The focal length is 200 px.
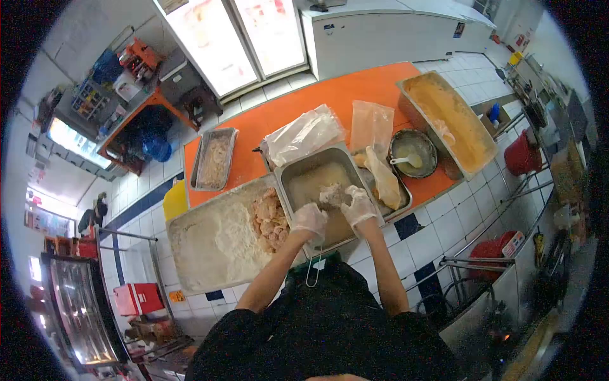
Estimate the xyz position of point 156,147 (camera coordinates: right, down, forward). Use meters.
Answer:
(-1.876, -0.529, 1.888)

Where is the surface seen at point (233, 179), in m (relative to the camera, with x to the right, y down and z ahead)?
(-0.314, -0.041, 0.814)

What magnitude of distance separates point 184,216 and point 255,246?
1.071ft

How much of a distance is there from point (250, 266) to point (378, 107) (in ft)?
2.555

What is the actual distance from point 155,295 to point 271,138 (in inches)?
81.36

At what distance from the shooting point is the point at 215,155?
824 mm

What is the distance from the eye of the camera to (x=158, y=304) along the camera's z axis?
133.7 centimetres

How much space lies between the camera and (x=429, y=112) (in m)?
0.740

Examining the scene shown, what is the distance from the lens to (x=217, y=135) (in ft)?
2.789

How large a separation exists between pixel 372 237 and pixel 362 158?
0.375 meters

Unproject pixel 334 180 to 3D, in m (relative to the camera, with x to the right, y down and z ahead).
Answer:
(0.105, -0.034, 0.711)

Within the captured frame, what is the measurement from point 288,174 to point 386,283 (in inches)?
20.44

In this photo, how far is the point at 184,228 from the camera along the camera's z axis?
0.703m

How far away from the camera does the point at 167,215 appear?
3.277 ft

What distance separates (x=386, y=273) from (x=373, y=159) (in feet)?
1.090

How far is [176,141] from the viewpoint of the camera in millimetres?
1861

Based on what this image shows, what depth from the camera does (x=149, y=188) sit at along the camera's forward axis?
1.832m

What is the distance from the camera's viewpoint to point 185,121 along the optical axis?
182.9cm
